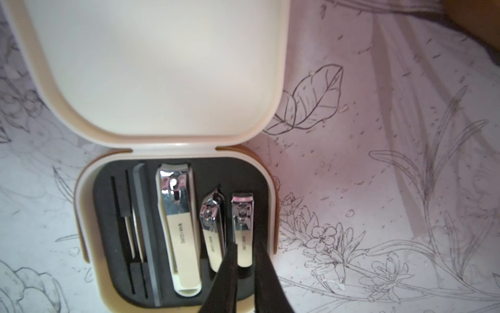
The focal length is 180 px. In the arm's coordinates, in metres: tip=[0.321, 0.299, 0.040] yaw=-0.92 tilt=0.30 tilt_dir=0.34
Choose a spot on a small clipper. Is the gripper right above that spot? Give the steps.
Small clipper: at (242, 201)
Going straight down, the gripper lands at: (245, 238)
Error right in the picture ≈ -0.002 m
Error up in the picture ≈ 0.023 m
Picture right, in the arm's axes = (cos(yaw), sin(yaw)) = (cos(-0.92), sin(-0.92)) = (0.606, -0.796)
Picture up, in the arm's axes = (-sin(yaw), cos(yaw)) = (0.796, 0.606)
Move = error right * picture right + error up * picture up = -0.002 * (0.606, -0.796) + 0.023 * (0.796, 0.606) = (0.017, 0.016) m
New position = tip + move = (0.321, 0.299) + (0.017, 0.016) = (0.338, 0.315) m
Distance to move = sqrt(0.017^2 + 0.016^2) = 0.023 m
Lined up (within 0.02 m)? 0.023 >= 0.02, so no
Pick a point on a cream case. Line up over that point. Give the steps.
Cream case: at (158, 77)
Going straight down, the gripper lands at: (245, 238)
Error right in the picture ≈ -0.040 m
Error up in the picture ≈ 0.084 m
Picture right, in the arm's axes = (cos(yaw), sin(yaw)) = (cos(-0.92), sin(-0.92)) = (0.606, -0.796)
Picture up, in the arm's axes = (-sin(yaw), cos(yaw)) = (0.796, 0.606)
Move = error right * picture right + error up * picture up = -0.040 * (0.606, -0.796) + 0.084 * (0.796, 0.606) = (0.043, 0.083) m
New position = tip + move = (0.321, 0.299) + (0.043, 0.083) = (0.364, 0.382) m
Distance to move = sqrt(0.043^2 + 0.083^2) = 0.093 m
Lined up to begin with (within 0.02 m)? 0.093 >= 0.02, so no
